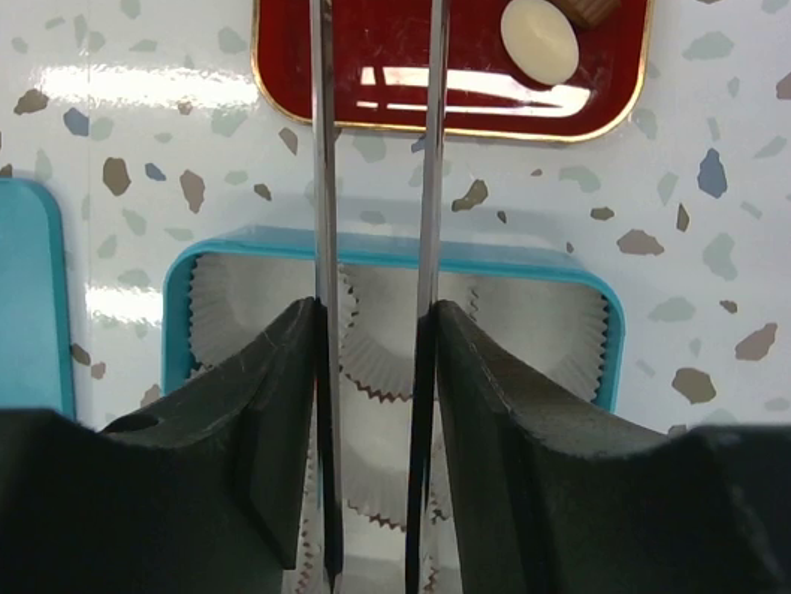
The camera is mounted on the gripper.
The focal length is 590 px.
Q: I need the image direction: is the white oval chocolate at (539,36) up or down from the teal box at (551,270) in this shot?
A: up
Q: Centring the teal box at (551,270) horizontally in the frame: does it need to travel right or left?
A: left
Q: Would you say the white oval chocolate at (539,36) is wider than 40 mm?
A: no
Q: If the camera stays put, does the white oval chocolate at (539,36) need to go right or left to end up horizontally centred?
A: left
